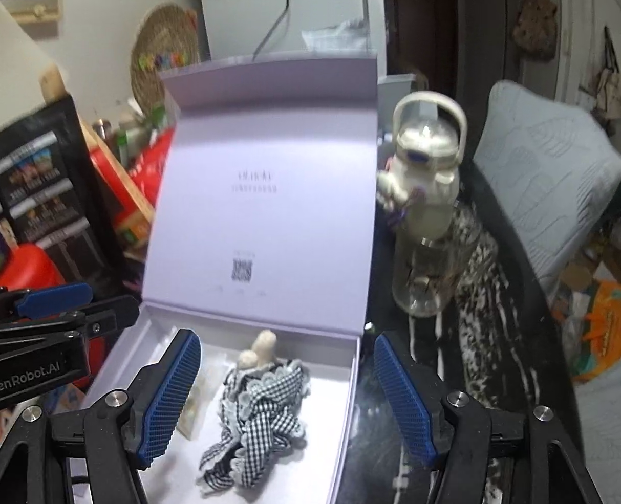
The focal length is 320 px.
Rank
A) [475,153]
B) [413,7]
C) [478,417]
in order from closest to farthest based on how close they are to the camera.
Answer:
1. [478,417]
2. [475,153]
3. [413,7]

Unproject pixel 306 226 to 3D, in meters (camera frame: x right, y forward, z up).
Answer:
(-0.004, 0.274, 0.022)

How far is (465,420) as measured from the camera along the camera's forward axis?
7.0cm

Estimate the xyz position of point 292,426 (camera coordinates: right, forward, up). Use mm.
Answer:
(-12, 214, -133)

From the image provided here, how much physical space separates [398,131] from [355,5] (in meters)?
0.571

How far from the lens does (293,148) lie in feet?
0.943

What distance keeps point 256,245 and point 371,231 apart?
0.102 m

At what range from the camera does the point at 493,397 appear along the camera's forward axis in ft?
0.824

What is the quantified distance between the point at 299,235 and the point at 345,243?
41 mm

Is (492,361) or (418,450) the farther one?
(492,361)

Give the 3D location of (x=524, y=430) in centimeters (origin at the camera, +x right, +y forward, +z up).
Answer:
(6.6, 6.7, -5.3)

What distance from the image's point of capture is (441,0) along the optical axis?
7.953 feet

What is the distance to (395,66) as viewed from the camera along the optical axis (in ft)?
3.282

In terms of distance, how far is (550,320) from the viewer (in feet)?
1.011

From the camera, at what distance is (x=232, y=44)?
0.741m

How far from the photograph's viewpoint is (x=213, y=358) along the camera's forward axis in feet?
0.990

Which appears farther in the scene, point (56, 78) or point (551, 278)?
point (551, 278)

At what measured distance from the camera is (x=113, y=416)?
6.4cm

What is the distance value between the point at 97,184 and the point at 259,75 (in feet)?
0.672

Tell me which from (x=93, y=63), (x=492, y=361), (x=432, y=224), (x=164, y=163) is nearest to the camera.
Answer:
(x=492, y=361)

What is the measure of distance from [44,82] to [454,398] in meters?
0.411

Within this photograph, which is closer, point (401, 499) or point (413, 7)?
point (401, 499)

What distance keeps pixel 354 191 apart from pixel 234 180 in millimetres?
114
